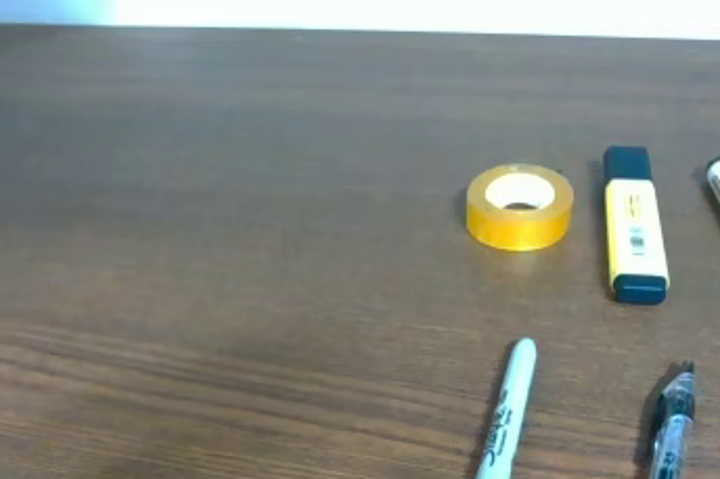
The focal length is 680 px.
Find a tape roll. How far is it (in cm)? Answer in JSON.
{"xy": [522, 195], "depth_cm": 36.0}
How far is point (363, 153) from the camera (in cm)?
43.3
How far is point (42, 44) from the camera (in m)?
0.605
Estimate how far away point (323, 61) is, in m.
0.538
